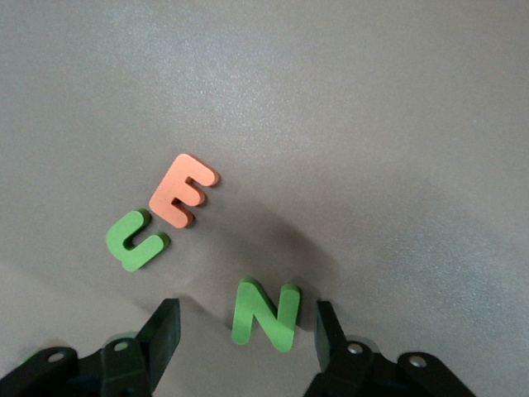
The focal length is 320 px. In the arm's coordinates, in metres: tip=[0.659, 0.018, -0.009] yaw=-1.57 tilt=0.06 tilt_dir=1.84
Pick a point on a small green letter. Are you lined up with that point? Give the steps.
Small green letter: at (252, 302)
Spot straight below the gripper: (247, 323)
Offset right in the image ≈ 0.004 m
Offset up in the image ≈ 0.016 m
Image right, in the arm's axes = (cos(yaw), sin(yaw)) = (cos(-1.57), sin(-1.57)) = (0.001, -1.000)
Image up, in the arm's axes = (-sin(yaw), cos(yaw)) = (1.000, 0.001)
Move = offset right × image right + offset up × image up = 0.004 × (0.001, -1.000) + 0.016 × (1.000, 0.001) = (0.016, -0.004) m
Target = tip + move = (0.659, 0.018) + (0.016, -0.004) = (0.675, 0.014) m
Distance to move = √(0.016² + (-0.004)²) = 0.016 m
Lined up (within 0.02 m)? 0.016 < 0.02, so yes
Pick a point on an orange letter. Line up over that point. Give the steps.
Orange letter: at (175, 189)
Spot straight below the gripper: (247, 323)
Offset right in the image ≈ -0.029 m
Offset up in the image ≈ 0.070 m
Image right, in the arm's axes = (cos(yaw), sin(yaw)) = (cos(-1.57), sin(-1.57)) = (0.001, -1.000)
Image up, in the arm's axes = (-sin(yaw), cos(yaw)) = (1.000, 0.001)
Move = offset right × image right + offset up × image up = -0.029 × (0.001, -1.000) + 0.070 × (1.000, 0.001) = (0.070, 0.029) m
Target = tip + move = (0.659, 0.018) + (0.070, 0.029) = (0.729, 0.047) m
Distance to move = √(0.070² + 0.029²) = 0.076 m
Lined up before the move (within 0.02 m)? 0.076 ≥ 0.02, so no
